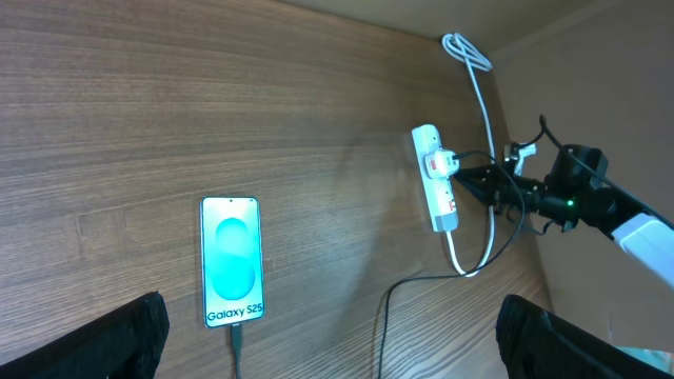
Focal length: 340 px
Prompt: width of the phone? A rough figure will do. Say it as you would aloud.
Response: three inches

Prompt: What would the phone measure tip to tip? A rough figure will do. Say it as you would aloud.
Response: six inches

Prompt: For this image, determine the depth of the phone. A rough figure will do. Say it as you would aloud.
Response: fifteen inches

